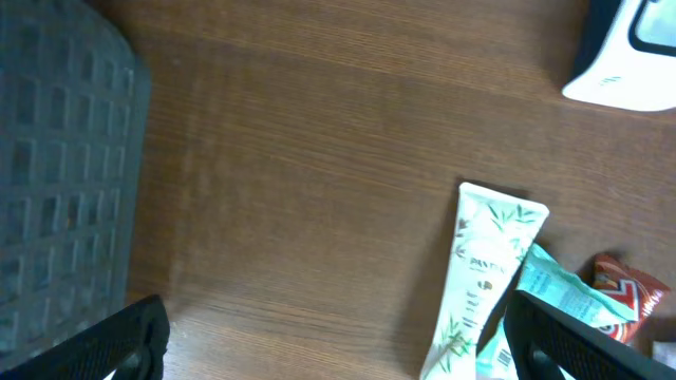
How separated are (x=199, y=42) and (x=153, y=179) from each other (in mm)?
147

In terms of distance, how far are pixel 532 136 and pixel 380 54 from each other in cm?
16.3

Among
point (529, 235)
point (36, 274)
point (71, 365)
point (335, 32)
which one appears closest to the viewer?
point (71, 365)

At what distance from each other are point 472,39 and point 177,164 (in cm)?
31.3

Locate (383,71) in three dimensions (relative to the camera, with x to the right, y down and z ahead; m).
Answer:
(0.043, -0.115, 0.329)

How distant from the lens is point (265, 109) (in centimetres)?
33.9

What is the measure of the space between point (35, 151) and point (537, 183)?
399 millimetres

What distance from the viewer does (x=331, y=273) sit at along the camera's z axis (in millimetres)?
341

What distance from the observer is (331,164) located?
0.337 metres

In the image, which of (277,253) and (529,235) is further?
(277,253)

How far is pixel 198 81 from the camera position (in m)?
0.343

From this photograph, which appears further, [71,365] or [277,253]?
[277,253]

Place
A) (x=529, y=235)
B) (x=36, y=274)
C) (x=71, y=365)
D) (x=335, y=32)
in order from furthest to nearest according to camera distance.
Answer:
(x=335, y=32)
(x=529, y=235)
(x=36, y=274)
(x=71, y=365)

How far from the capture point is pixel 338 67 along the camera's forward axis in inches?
13.07

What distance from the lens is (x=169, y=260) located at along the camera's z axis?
35.3cm

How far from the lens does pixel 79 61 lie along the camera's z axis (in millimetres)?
253

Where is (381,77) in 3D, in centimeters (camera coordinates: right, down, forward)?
(4.1, -10.9, 32.9)

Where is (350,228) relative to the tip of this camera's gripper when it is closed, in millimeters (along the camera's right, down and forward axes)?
(12, 3, 243)

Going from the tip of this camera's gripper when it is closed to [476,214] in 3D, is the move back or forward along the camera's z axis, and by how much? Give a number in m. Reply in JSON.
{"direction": "forward", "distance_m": 0.208}

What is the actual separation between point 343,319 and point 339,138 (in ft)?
0.588

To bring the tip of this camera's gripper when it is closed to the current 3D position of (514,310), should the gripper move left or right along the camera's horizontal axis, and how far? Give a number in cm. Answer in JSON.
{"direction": "right", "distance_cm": 4.7}

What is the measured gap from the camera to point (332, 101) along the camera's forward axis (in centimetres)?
33.4

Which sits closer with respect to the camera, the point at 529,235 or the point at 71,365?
the point at 71,365

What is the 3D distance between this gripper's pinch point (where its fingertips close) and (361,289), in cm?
25.4

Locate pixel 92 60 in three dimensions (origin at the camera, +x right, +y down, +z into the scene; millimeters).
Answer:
(-194, -103, 267)

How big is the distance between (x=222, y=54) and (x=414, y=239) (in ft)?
0.865

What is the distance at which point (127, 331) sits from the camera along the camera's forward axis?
3.15 inches
